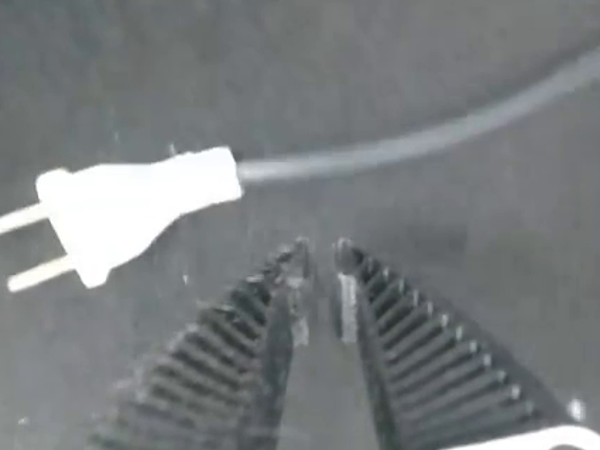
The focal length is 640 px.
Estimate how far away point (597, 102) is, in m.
0.141
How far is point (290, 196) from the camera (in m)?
0.144
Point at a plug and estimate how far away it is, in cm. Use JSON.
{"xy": [123, 212], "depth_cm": 14.2}
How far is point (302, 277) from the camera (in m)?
0.119
